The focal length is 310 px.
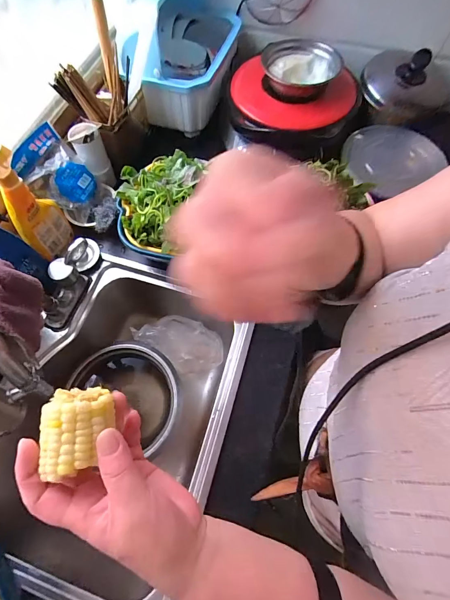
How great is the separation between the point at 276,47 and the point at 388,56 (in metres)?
0.274

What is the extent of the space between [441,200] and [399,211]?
30 mm

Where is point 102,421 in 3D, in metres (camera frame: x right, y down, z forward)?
(-0.094, 0.091, 0.226)

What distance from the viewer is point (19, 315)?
0.380 metres

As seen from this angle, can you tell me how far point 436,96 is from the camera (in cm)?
80.2

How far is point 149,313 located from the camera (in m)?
0.791

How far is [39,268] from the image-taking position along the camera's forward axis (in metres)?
0.564

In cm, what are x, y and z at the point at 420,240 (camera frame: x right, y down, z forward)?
(16.3, -5.1, 27.5)

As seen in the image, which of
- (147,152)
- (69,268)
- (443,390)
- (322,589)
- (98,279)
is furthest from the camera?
(147,152)

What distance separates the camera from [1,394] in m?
0.369

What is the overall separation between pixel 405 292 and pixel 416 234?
60 millimetres

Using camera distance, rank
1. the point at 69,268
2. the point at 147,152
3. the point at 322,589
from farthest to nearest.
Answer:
the point at 147,152 → the point at 69,268 → the point at 322,589

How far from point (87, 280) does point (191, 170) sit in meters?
0.319

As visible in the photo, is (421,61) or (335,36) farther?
(335,36)

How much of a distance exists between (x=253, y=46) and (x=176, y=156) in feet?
1.684

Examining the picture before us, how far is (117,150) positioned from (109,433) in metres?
0.687

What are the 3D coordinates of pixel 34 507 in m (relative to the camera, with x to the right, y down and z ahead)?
(-0.137, 0.147, 0.210)

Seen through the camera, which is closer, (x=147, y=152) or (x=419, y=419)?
(x=419, y=419)

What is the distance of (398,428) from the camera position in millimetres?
237

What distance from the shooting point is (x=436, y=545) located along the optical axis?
7.61 inches

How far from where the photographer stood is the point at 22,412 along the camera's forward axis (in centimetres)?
39.5

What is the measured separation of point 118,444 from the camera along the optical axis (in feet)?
0.719

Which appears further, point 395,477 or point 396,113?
point 396,113
